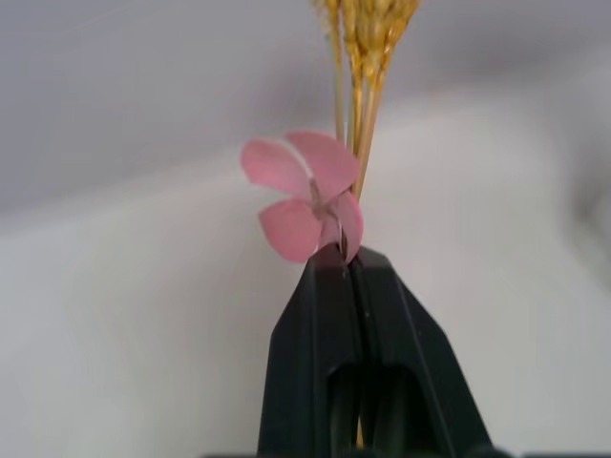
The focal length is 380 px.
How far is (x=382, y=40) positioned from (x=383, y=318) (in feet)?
0.248

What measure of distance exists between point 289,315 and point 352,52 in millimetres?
74

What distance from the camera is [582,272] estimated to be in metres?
0.200

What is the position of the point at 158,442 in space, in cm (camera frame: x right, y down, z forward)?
(-5.9, 8.5, 14.8)

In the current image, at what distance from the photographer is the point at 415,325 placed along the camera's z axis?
0.067m

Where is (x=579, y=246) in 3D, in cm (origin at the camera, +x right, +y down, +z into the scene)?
(15.3, 0.9, 20.8)

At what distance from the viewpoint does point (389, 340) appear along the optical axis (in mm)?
63

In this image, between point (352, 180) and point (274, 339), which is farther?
point (352, 180)

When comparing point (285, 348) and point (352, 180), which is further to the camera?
point (352, 180)

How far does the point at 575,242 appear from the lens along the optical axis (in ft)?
0.688

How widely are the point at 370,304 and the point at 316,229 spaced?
0.038 meters

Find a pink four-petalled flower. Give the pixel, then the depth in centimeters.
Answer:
[305, 196], 10.1 centimeters

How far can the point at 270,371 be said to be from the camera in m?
0.062

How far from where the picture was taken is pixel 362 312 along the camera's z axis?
0.227 ft

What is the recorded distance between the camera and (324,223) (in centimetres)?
10.1

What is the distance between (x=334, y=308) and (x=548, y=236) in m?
0.195

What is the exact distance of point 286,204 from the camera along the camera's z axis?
0.100 m
